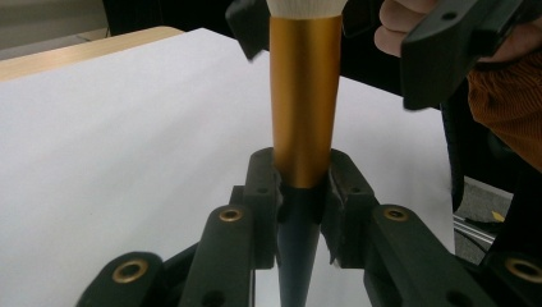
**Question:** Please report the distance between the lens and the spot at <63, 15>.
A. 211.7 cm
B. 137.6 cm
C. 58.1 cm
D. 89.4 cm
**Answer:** B

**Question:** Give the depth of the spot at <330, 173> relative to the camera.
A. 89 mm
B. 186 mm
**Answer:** A

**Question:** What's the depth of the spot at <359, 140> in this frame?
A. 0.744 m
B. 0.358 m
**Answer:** B

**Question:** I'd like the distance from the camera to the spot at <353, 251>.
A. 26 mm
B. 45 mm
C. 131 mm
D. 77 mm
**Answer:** D

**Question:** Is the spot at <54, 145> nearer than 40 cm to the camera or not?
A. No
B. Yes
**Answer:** B

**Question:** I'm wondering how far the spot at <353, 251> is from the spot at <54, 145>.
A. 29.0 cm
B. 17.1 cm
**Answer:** A

